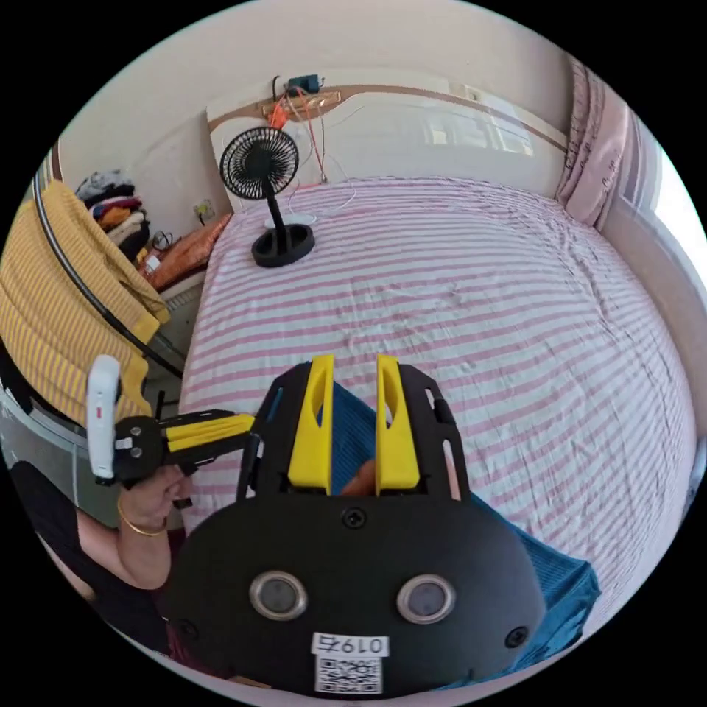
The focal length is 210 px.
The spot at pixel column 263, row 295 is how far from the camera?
About 373 mm from the camera.
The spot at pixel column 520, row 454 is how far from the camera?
About 205 mm from the camera.
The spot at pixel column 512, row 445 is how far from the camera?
About 212 mm from the camera.
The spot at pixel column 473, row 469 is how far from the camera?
About 205 mm from the camera.
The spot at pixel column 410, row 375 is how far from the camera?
About 99 mm from the camera.
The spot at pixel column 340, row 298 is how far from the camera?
About 351 mm from the camera.
